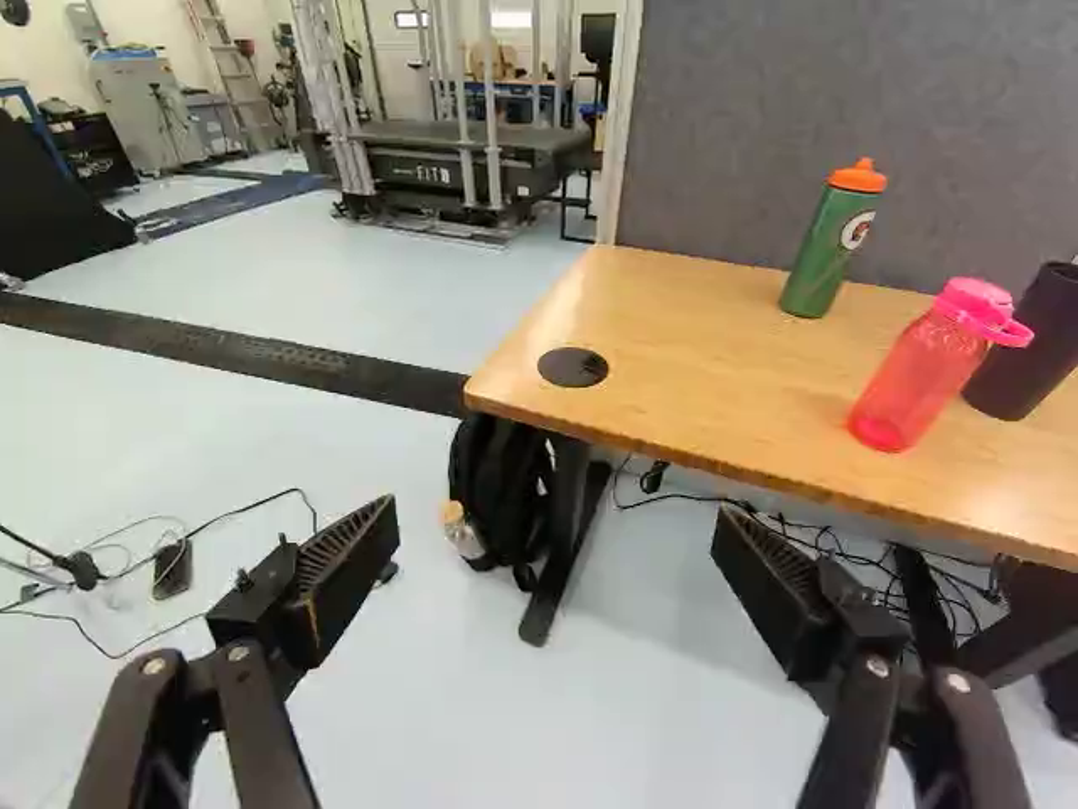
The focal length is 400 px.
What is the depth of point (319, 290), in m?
2.306
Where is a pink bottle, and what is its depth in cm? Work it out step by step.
Location: (945, 344)
Edge pixels: (902, 331), (957, 393)
Apparent size = √((957 - 902)² + (393 - 331)²) = 83 px
Real size ≈ 7.7 cm
Depth = focal length · real size / apparent size = 400 · 7.7 / 83 = 37.1 cm
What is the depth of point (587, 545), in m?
1.112
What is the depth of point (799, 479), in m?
0.401
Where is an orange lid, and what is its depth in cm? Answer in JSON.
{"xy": [854, 177], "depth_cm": 53.5}
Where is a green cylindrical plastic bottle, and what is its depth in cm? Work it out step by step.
Location: (844, 218)
Edge pixels: (810, 227), (856, 247)
Apparent size = √((856 - 810)² + (247 - 227)²) = 50 px
Real size ≈ 7.2 cm
Depth = focal length · real size / apparent size = 400 · 7.2 / 50 = 57.6 cm
